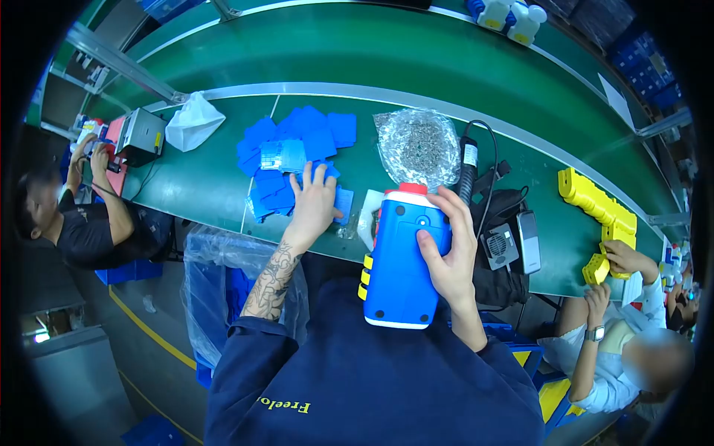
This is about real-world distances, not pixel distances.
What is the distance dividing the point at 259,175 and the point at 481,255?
0.486m

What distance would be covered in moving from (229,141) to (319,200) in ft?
1.037

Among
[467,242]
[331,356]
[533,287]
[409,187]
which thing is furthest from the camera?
[533,287]

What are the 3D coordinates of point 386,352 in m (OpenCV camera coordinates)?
(0.040, 0.171, 0.284)

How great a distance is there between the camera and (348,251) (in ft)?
1.458

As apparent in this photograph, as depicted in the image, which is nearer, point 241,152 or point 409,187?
point 409,187

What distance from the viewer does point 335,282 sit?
0.521 meters

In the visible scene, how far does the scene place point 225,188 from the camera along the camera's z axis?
46.4 cm

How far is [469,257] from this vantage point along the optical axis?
0.252m

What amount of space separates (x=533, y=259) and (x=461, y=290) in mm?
253

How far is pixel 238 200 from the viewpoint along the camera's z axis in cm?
46.1

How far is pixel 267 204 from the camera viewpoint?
17.59 inches

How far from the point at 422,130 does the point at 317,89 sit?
266mm

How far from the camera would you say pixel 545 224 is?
40.7cm

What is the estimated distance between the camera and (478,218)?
0.428 meters

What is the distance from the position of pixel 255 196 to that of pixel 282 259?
0.636 feet

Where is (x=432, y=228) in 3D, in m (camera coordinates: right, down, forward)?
(0.094, -0.002, 0.277)

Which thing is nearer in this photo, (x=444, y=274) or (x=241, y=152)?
(x=444, y=274)

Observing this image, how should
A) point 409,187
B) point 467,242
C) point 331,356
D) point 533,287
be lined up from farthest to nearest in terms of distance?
1. point 533,287
2. point 409,187
3. point 331,356
4. point 467,242

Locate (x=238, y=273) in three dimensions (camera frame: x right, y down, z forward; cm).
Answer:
(-55.1, 20.3, 94.3)

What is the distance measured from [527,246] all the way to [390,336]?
32.3cm

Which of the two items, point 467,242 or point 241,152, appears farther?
point 241,152

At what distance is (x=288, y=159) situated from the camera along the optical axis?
435 mm
